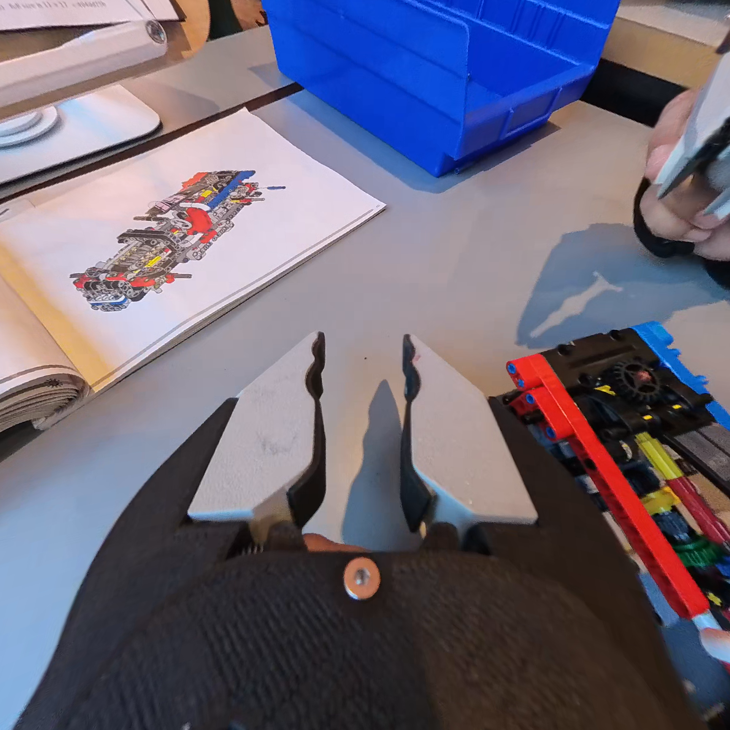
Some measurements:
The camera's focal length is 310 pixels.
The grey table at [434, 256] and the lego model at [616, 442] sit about 0.169 metres from each other.
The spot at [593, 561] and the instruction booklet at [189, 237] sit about 0.276 metres from each other.
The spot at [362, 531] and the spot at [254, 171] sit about 0.297 metres from each other.
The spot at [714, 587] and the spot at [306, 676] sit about 0.168 metres from each other.
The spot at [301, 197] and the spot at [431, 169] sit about 0.124 metres from each other.
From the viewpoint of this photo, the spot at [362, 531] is 0.148 metres away.
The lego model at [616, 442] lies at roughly 0.126 metres from the camera.
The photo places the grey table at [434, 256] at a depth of 0.238 metres.
